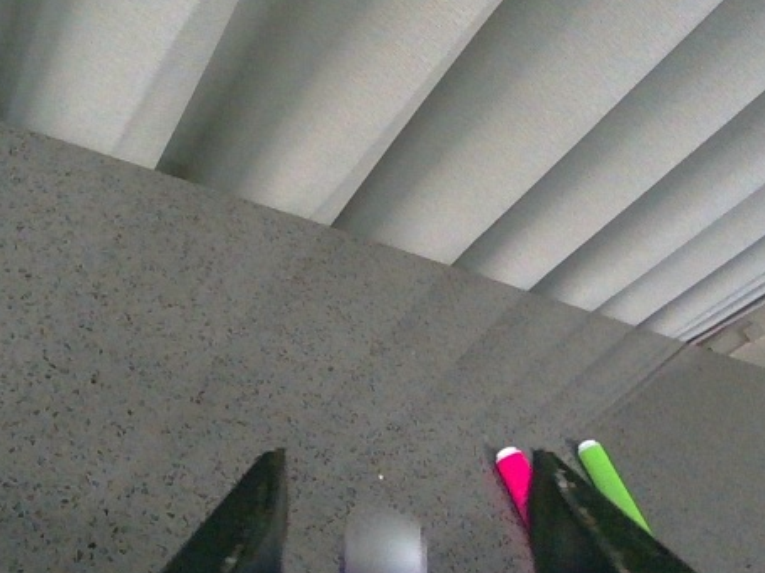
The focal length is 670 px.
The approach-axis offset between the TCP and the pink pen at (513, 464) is 0.22m.
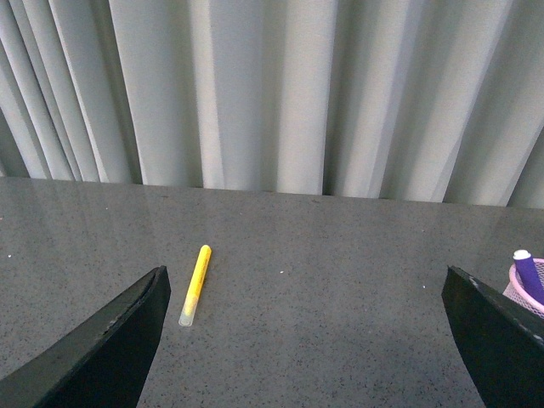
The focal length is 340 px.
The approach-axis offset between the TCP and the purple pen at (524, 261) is 0.19m.
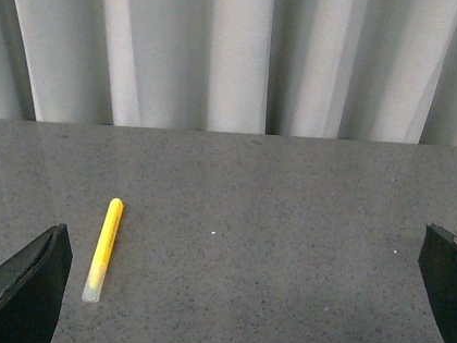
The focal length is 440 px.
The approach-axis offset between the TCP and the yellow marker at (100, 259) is 0.23m.
